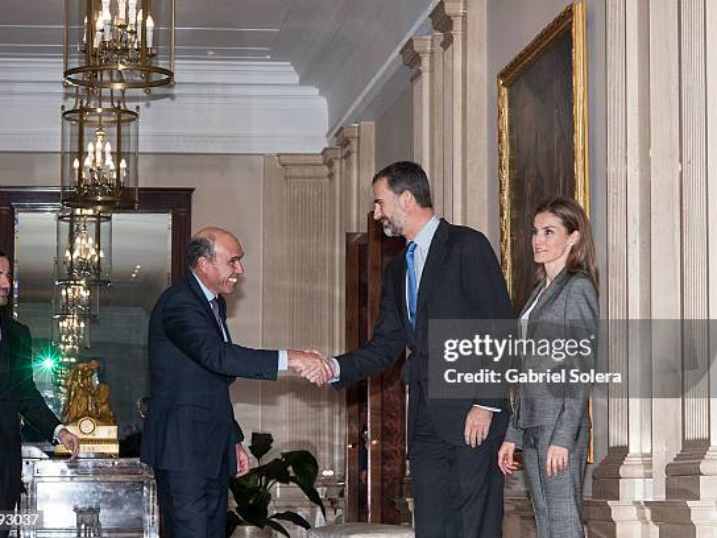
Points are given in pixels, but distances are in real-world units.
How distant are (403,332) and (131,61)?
1729mm

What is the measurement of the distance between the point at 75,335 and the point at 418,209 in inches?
291

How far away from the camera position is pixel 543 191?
6.49 metres

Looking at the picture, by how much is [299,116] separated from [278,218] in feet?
2.97

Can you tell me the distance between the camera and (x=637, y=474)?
5.20m

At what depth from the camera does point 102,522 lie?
911 centimetres

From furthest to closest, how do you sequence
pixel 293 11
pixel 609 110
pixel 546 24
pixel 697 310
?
pixel 293 11 > pixel 546 24 > pixel 609 110 > pixel 697 310

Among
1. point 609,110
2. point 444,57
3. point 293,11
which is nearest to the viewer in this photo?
point 609,110

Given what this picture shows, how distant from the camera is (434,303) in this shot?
4887 millimetres

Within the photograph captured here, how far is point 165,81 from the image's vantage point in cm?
657

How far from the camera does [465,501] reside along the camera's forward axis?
185 inches

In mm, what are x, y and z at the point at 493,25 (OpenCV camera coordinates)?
(725, -1305, 7701)

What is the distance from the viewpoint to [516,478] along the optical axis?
7.03m

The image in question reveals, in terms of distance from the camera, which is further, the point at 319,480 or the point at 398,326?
the point at 319,480

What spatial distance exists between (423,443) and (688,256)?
3.53ft

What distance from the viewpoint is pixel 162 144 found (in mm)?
12395

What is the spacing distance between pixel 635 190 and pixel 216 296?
5.64ft

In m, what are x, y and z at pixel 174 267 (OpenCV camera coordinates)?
(-1.58, -0.02, 12.31)

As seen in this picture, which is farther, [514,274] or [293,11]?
[293,11]

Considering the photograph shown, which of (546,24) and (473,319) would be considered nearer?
(473,319)

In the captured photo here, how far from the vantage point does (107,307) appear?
12.1 m

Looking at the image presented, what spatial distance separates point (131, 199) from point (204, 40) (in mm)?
2880

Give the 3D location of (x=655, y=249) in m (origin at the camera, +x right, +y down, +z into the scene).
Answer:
(1.06, -0.07, 5.13)
